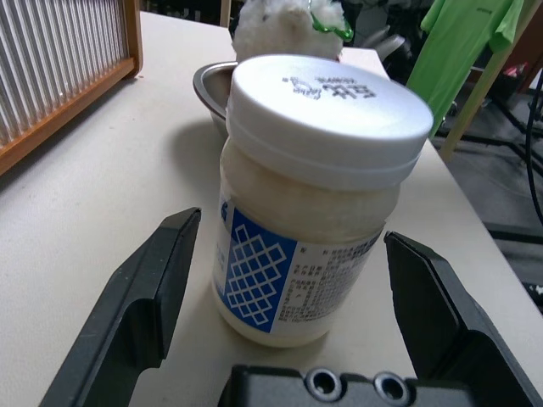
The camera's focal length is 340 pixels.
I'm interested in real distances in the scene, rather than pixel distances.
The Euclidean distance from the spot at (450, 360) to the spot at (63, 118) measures 27 cm.
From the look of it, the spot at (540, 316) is 18 cm from the camera.
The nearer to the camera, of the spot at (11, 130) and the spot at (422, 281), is the spot at (422, 281).
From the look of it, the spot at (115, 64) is 31 cm from the camera.
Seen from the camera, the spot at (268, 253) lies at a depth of 11 cm.
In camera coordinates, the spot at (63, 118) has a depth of 24 cm.
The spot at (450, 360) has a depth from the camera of 8 cm.
